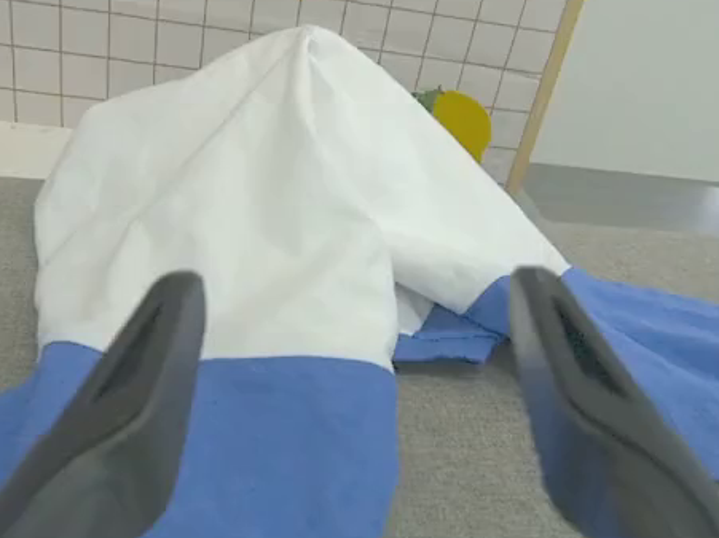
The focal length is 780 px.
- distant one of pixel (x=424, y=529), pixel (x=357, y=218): pixel (x=357, y=218)
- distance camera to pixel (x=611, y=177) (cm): 128.9
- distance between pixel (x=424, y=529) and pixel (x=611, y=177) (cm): 113.8
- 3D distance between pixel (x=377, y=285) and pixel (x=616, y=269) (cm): 19.3
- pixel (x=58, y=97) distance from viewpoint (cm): 84.8
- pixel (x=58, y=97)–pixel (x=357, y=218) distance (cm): 67.9
